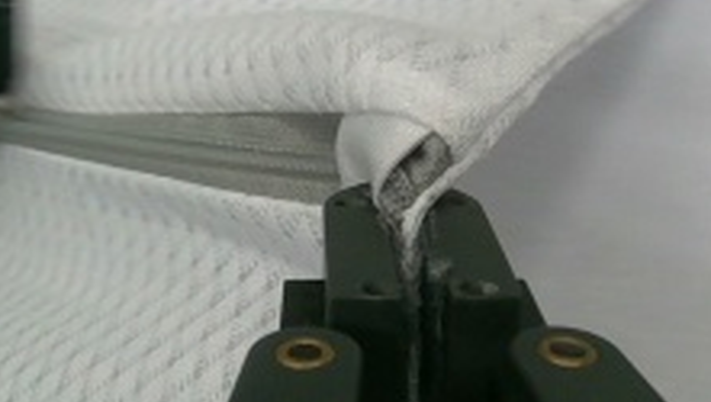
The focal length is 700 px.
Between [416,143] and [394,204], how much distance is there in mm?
14

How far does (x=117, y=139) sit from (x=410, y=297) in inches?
5.14

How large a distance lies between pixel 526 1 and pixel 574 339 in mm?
126

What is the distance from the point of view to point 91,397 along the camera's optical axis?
15.3 cm

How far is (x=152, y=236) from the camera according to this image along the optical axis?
173mm

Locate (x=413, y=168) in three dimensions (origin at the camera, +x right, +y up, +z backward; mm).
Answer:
(9, 5, -109)

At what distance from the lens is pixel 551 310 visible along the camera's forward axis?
0.139m

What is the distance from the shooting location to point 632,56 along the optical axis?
0.162 metres

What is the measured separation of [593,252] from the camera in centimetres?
14.2

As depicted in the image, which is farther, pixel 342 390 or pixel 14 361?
pixel 14 361

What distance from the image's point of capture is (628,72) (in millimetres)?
160

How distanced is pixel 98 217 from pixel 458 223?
0.120m

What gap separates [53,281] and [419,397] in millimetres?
131

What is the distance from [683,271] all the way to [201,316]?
101mm

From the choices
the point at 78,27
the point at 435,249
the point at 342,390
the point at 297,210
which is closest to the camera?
the point at 342,390

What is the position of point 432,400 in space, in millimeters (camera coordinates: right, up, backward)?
(9, -23, -78)

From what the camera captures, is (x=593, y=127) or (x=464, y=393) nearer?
(x=464, y=393)

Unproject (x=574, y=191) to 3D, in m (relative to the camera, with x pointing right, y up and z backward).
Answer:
(0.047, 0.002, -0.150)

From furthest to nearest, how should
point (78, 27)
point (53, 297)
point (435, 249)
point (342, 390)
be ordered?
1. point (78, 27)
2. point (53, 297)
3. point (435, 249)
4. point (342, 390)

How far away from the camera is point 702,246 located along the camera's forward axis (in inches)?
5.34

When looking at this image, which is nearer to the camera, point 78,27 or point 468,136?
point 468,136

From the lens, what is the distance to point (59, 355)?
0.165 metres

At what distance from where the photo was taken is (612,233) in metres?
0.143
